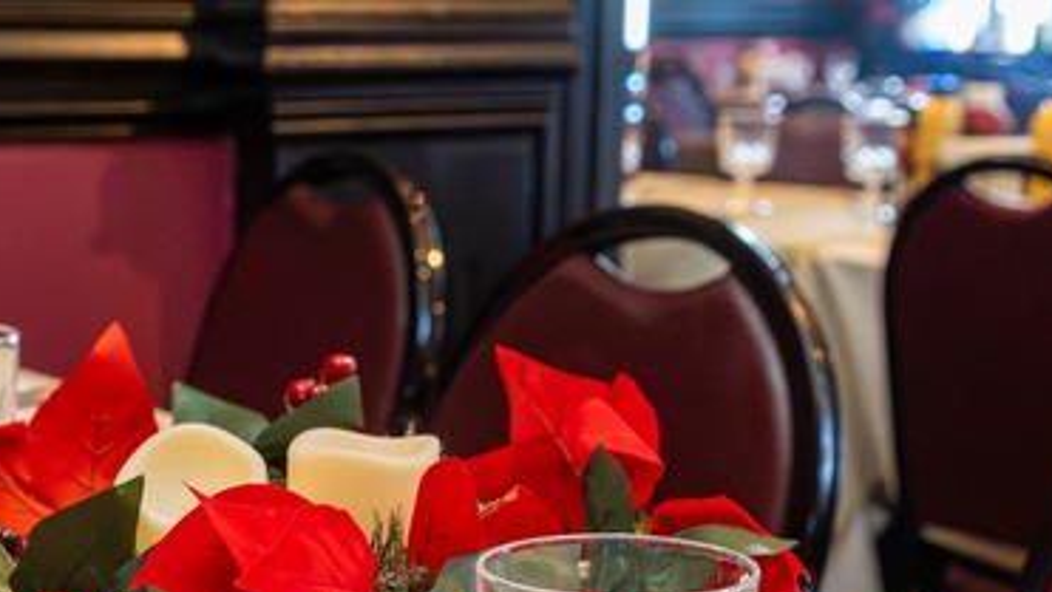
- How far back from the lens is the white pillar candle at (361, 471)? Round it. Answer in a sentence.
- Its depth is about 4 ft.
